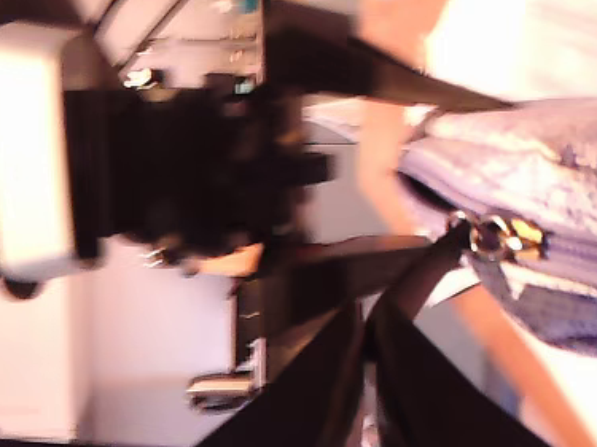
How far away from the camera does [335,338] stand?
11.3 cm

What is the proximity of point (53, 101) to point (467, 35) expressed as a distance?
1.300 ft

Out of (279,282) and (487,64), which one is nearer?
(279,282)

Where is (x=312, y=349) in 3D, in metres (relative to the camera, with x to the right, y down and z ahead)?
(0.002, 0.019, 0.110)

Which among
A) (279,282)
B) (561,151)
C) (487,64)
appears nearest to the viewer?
(561,151)

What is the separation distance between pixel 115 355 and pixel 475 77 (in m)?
2.54

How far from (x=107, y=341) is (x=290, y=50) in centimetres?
274.0

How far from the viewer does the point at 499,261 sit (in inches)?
8.07

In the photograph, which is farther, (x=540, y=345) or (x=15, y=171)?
(x=540, y=345)

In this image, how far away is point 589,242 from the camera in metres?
0.18

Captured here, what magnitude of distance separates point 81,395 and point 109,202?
2.78 metres

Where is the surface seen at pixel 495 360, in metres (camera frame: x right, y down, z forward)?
(0.127, 0.088, 0.465)

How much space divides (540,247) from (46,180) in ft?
0.45

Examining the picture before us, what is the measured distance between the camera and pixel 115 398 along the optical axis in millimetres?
2846

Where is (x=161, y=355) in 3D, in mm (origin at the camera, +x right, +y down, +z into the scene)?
(-516, 498, 2842)

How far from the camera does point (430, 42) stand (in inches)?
25.84

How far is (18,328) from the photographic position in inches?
109.08

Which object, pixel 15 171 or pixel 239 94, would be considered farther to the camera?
pixel 239 94

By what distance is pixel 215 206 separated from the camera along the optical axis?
0.25 metres

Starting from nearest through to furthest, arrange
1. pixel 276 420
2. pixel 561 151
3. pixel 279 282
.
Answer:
pixel 276 420
pixel 561 151
pixel 279 282

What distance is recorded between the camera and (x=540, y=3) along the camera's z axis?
0.38 metres

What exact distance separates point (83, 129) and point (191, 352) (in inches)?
106.52

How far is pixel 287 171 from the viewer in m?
0.25
